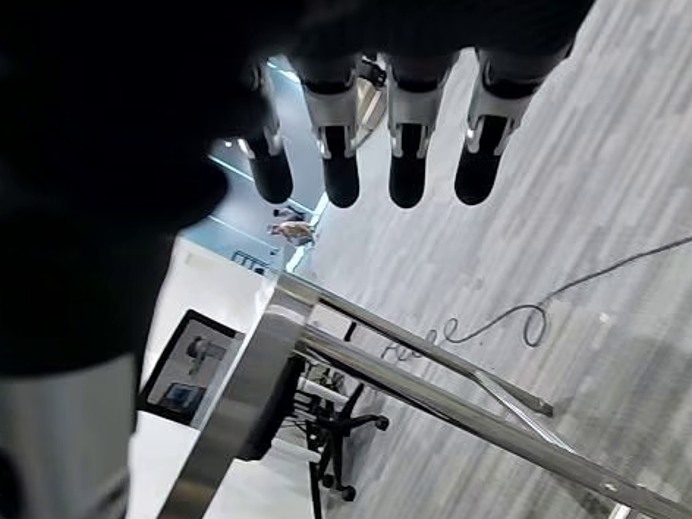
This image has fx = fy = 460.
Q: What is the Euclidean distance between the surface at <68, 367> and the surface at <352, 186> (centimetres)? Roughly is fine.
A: Roughly 14 centimetres.
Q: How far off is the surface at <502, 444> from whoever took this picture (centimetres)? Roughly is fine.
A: Estimated at 53 centimetres.
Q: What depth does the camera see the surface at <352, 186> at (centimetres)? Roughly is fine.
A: Its depth is about 19 centimetres.
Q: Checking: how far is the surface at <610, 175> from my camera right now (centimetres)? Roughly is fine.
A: The surface at <610, 175> sits about 114 centimetres away.
